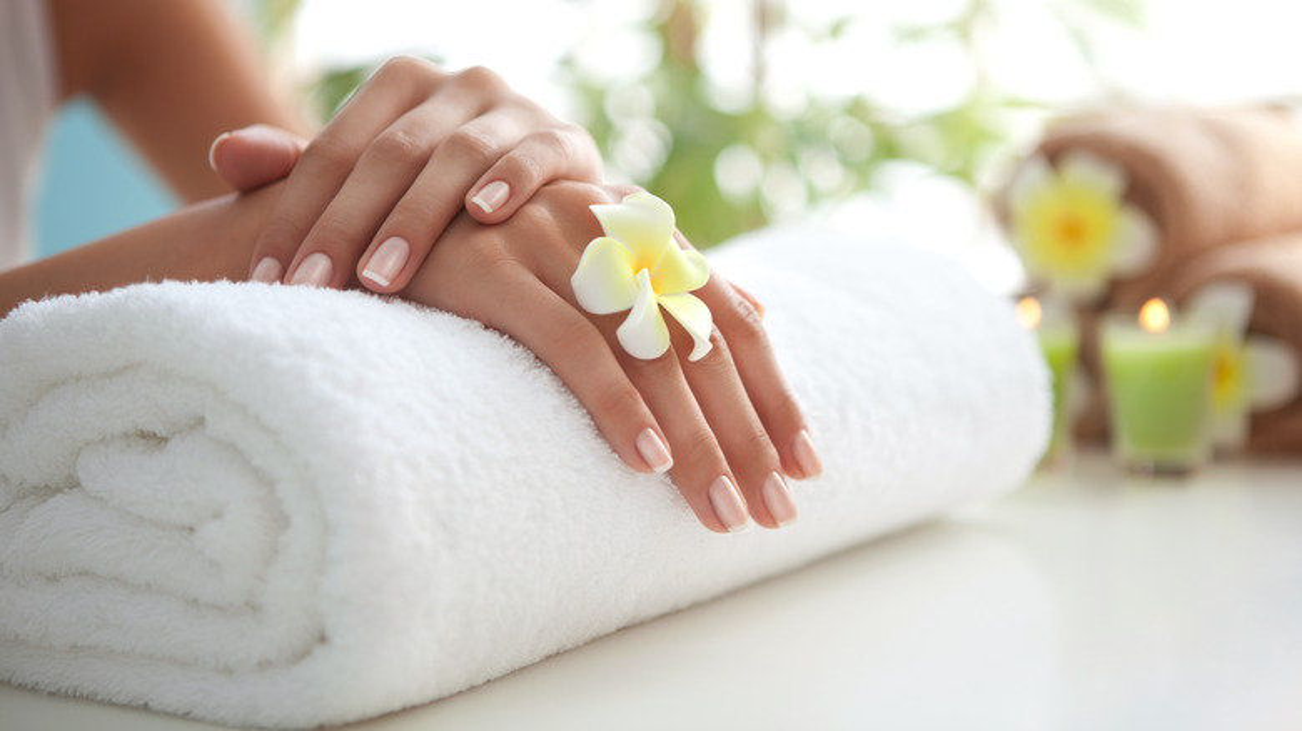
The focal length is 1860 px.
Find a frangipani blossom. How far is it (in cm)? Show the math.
Pixel: (645, 277)
Endpoints: (610, 206), (688, 359)
Span in pixels = sqrt((688 - 610)^2 + (359 - 206)^2) = 172 px
True span ≈ 5.4 cm
Depth = focal length * true span / span in pixels = 1860 * 5.4 / 172 = 58.4 cm
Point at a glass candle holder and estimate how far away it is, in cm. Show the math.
Pixel: (1159, 389)
Endpoints: (1150, 301), (1167, 473)
Span in pixels = sqrt((1167 - 1150)^2 + (473 - 301)^2) = 173 px
True span ≈ 8.1 cm
Depth = focal length * true span / span in pixels = 1860 * 8.1 / 173 = 87.1 cm
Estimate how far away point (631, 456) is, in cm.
56.8
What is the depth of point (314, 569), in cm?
50.9
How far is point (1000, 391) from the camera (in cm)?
74.0
